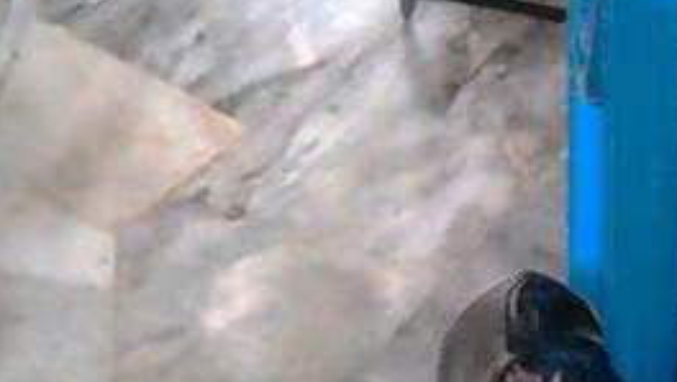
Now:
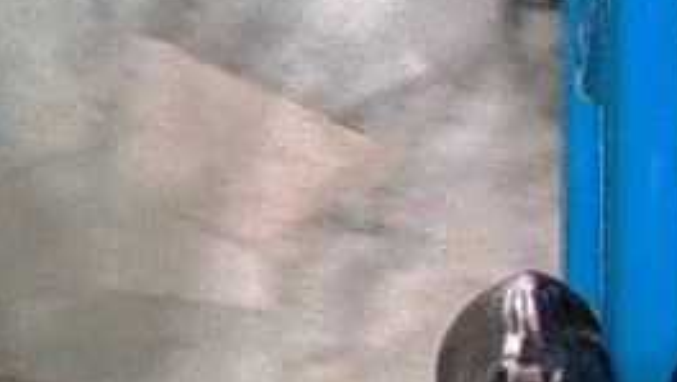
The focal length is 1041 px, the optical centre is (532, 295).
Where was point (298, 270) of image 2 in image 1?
[147, 250]
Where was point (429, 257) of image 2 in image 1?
[280, 241]
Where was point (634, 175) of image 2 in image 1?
moved
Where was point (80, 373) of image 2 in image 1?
out of view
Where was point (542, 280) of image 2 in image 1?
on the gripper
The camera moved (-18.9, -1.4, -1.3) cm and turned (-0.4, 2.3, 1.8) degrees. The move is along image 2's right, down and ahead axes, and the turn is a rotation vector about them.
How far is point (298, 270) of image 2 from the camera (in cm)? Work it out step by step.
Match in image 1: (147, 250)
Lens distortion: small
Corrected for the turn = (147, 250) rotated by (0.4, -2.3, -1.8) degrees = (97, 255)
Shift in x = 97 − 298 = -201 px
Pixels from centre = 97 − 532 = -435 px
Depth = (focal length × move right − pixels from centre × move ahead) / shift = (1041 × (-18.9) − (-435) × (-1.3)) / (-201) = (-19674.9 − 565.5) / (-201) = -20240.4 / (-201) = 100.7 cm
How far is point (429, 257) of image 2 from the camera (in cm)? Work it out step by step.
Match in image 1: (280, 241)
Lens distortion: small
Corrected for the turn = (280, 241) rotated by (0.4, -2.3, -1.8) degrees = (233, 242)
Shift in x = 233 − 429 = -196 px
Pixels from centre = 233 − 532 = -299 px
Depth = (focal length × move right − pixels from centre × move ahead) / shift = (1041 × (-18.9) − (-299) × (-1.3)) / (-196) = (-19674.9 − 388.7) / (-196) = -20063.6 / (-196) = 102.4 cm
